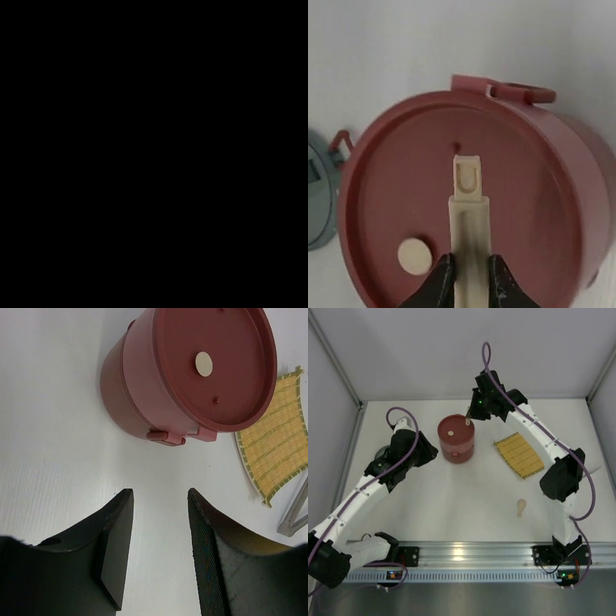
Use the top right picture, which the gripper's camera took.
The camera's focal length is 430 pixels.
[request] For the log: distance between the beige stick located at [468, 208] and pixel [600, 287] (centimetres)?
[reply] approx 24.7 cm
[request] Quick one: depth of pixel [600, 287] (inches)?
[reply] 13.6 in from the camera.
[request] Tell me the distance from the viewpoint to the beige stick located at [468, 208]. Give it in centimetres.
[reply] Approximately 14.5 cm.
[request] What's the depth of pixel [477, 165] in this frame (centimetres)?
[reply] Approximately 14.3 cm.
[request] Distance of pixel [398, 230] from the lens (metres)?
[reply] Depth: 0.245 m.
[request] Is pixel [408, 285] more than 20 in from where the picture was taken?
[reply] nope
